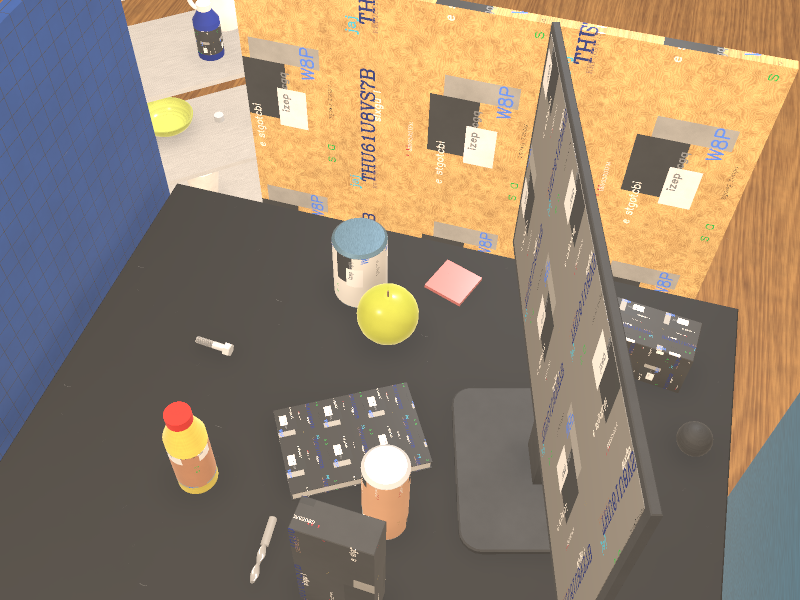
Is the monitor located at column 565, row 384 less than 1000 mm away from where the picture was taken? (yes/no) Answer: yes
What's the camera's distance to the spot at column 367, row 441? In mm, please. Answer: 1075
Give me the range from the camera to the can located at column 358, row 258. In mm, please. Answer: 1139
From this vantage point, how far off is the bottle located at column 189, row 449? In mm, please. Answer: 968
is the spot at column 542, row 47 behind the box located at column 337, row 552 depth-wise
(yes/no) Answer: yes
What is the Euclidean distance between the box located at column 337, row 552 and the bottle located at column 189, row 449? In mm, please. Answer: 229
